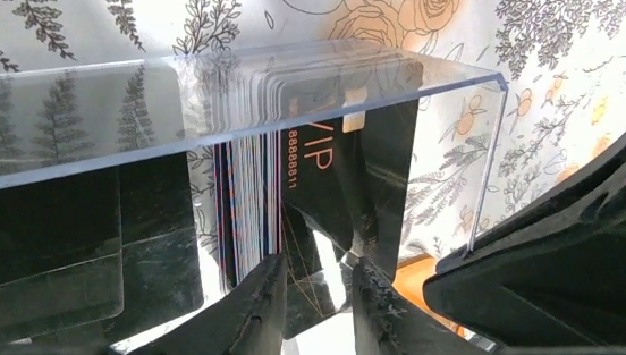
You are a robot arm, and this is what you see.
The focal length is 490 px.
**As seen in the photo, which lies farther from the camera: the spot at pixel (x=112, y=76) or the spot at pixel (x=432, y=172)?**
The spot at pixel (x=432, y=172)

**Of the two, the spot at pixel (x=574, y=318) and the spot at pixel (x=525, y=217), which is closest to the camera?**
The spot at pixel (x=574, y=318)

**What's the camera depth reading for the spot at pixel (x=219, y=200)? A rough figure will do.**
0.15 m

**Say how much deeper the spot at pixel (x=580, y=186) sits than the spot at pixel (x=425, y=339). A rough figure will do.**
0.05 m

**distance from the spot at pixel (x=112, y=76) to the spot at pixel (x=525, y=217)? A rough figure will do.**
0.12 m

